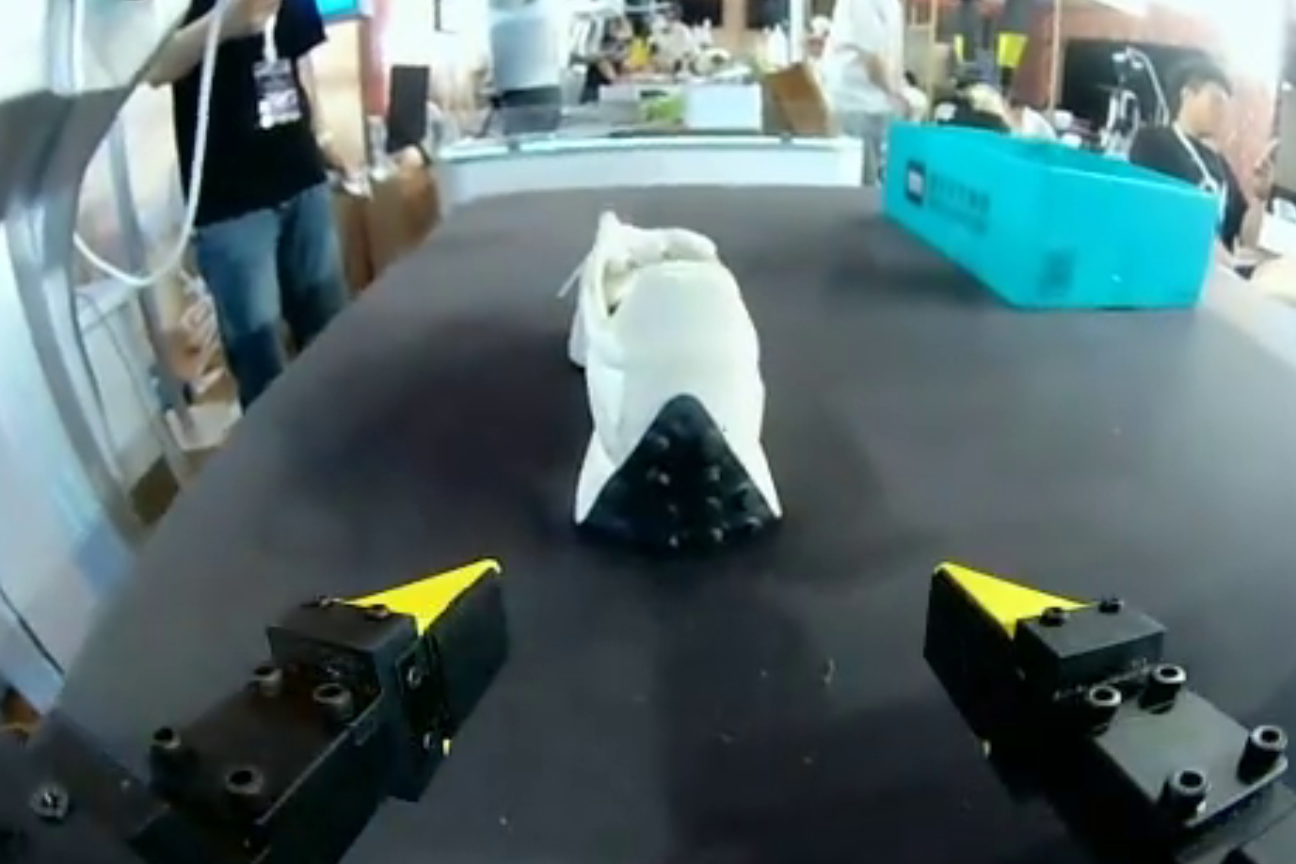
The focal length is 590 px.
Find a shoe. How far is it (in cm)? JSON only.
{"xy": [670, 362], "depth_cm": 21.6}
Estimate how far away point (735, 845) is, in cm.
13.3
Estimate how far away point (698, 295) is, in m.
0.212
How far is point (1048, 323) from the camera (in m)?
0.487
